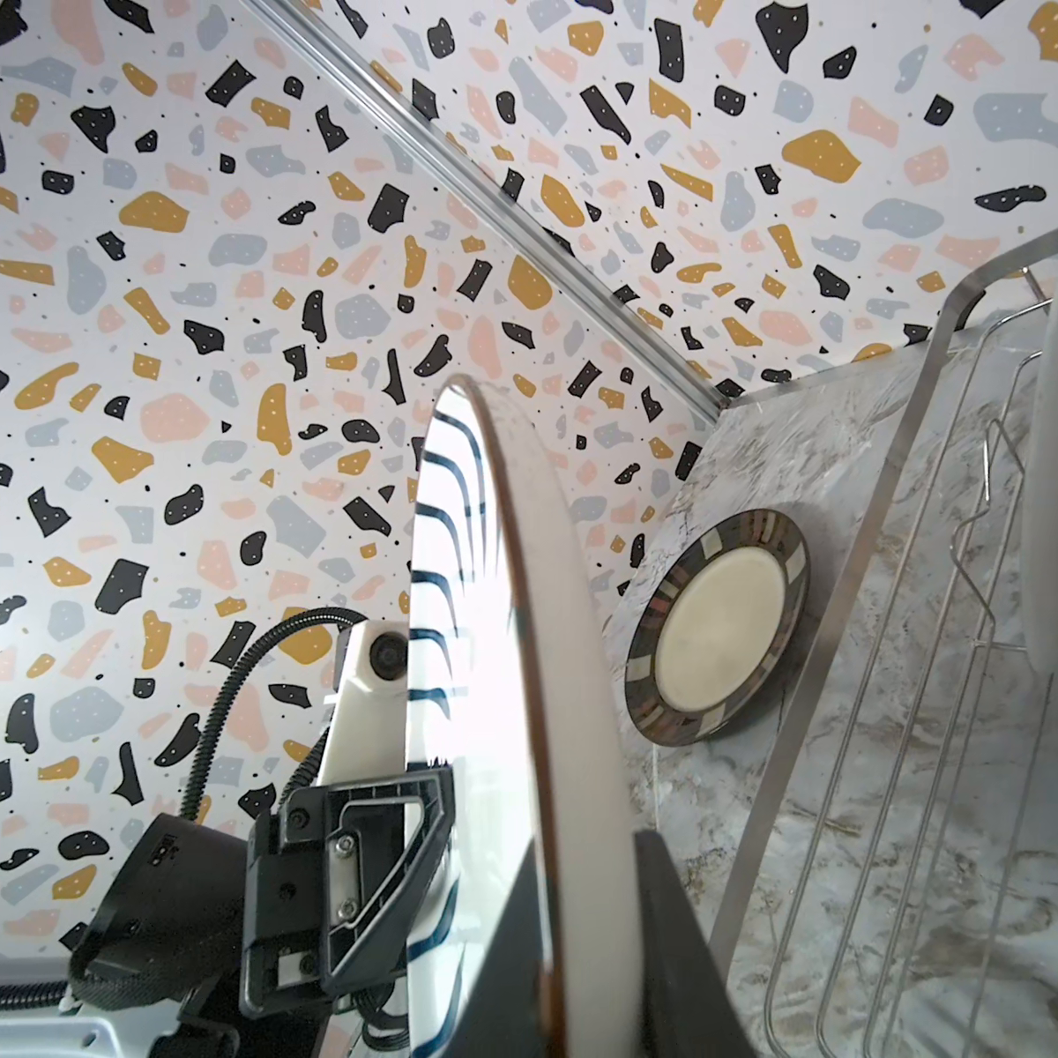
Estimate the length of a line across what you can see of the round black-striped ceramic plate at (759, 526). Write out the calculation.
True span ≈ 21.9 cm
Edges: (643, 734), (788, 517)
Span in the image = √((788 − 643)² + (734 − 517)²) = 261 px
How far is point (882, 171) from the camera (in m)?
0.465
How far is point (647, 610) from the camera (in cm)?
62.7
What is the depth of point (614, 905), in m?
0.062
